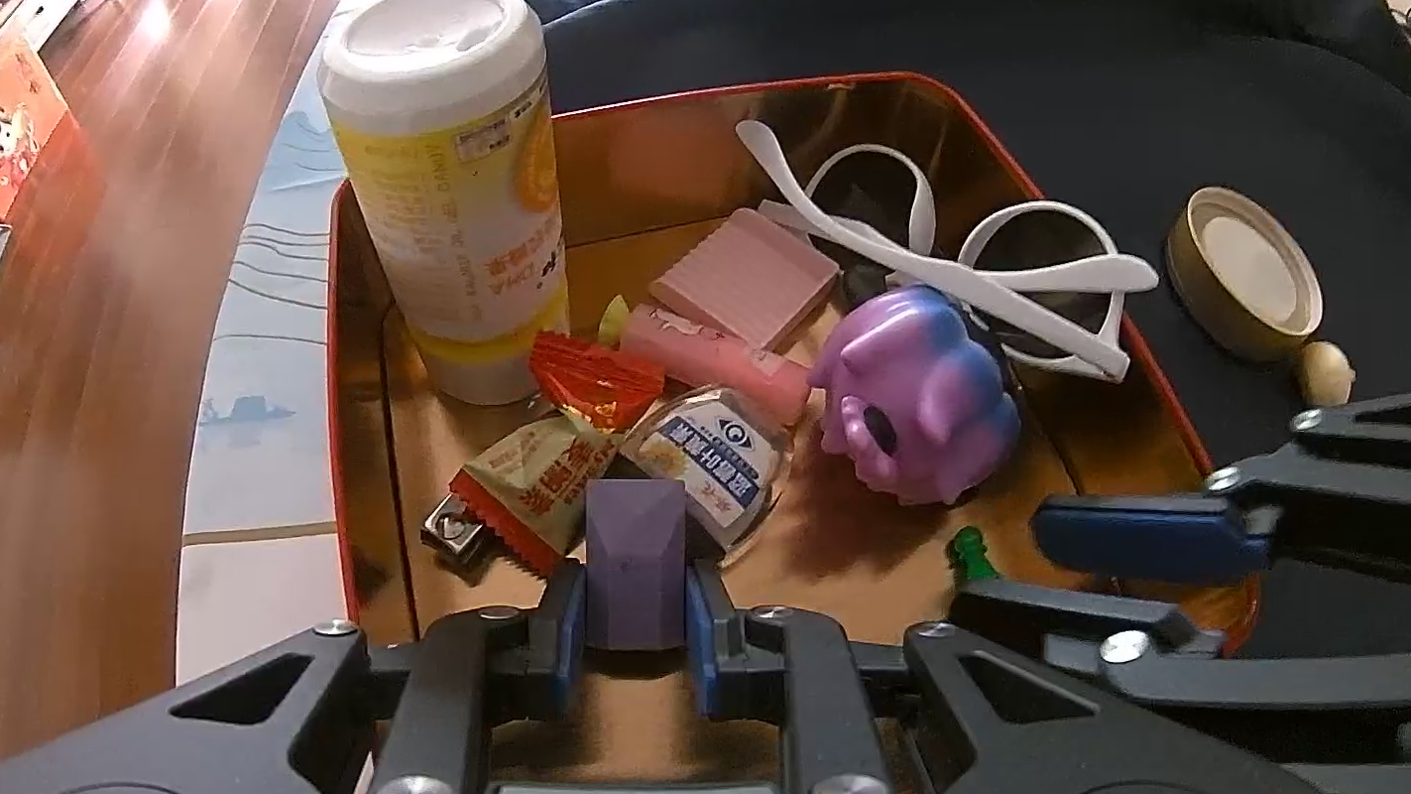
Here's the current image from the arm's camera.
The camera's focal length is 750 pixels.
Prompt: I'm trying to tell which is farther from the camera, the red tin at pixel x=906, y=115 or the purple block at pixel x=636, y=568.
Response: red tin

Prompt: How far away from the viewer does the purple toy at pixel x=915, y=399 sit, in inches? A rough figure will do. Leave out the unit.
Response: 6

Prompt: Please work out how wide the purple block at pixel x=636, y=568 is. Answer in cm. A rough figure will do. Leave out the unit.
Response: 2

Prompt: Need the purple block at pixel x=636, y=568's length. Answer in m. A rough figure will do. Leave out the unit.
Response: 0.04

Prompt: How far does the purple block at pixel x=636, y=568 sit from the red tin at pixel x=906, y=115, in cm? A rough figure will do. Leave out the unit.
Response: 16

